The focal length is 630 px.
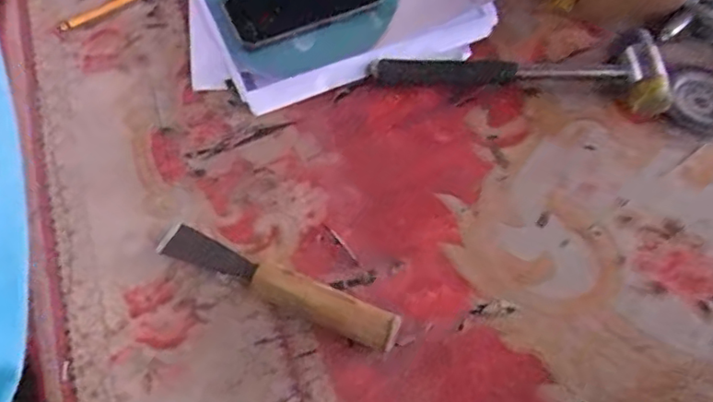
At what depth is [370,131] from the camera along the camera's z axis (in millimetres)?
616

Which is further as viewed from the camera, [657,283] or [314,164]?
[314,164]

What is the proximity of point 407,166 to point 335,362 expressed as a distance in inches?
7.88

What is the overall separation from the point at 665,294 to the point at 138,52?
1.844ft

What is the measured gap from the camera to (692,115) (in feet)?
1.998

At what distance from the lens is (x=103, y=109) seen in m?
0.631

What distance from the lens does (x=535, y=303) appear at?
20.89 inches

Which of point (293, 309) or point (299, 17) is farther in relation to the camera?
point (299, 17)

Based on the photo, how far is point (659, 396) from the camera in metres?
0.485

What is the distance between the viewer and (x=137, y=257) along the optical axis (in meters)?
0.537

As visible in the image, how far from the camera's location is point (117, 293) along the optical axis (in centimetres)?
52.3

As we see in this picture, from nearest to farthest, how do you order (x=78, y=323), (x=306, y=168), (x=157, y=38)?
(x=78, y=323) → (x=306, y=168) → (x=157, y=38)

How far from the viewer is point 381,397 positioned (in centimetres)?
48.7

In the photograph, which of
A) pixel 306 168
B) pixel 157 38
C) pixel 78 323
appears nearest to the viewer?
pixel 78 323

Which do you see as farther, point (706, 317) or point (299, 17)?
point (299, 17)

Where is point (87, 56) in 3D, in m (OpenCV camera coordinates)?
(-0.283, -0.151, 0.658)

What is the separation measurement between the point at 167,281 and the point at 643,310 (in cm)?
40.0

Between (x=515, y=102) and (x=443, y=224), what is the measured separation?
155 mm

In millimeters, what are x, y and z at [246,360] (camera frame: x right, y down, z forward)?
(-89, 129, 504)

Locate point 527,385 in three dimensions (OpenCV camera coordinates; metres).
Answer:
(0.136, 0.147, 0.498)

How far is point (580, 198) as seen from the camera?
0.574 m

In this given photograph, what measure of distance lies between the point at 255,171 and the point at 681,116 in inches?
16.35

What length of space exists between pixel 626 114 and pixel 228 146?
39.5cm
